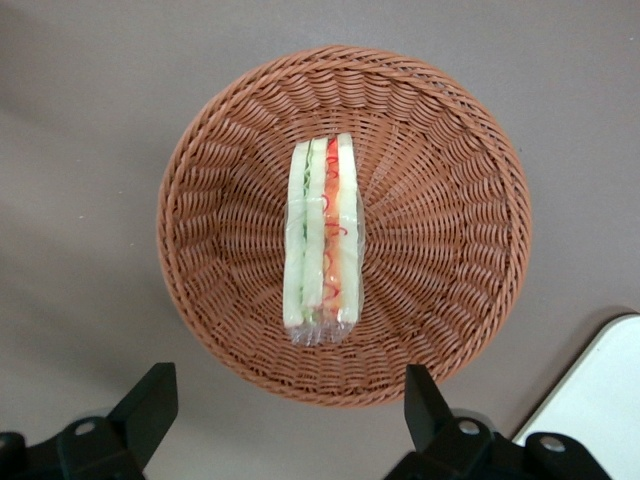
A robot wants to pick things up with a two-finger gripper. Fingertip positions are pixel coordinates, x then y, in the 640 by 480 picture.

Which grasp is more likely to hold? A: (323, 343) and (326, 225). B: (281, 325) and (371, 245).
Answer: B

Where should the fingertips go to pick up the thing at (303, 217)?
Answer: [[266, 244], [375, 312]]

